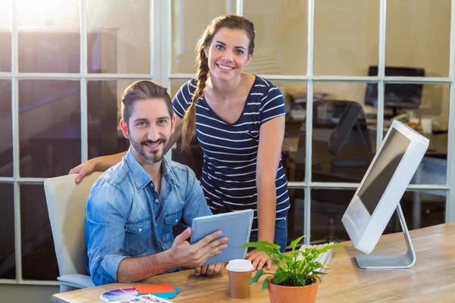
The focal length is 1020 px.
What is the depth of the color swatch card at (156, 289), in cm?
286.7
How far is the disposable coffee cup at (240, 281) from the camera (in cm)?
283.0
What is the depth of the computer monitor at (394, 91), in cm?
423.6
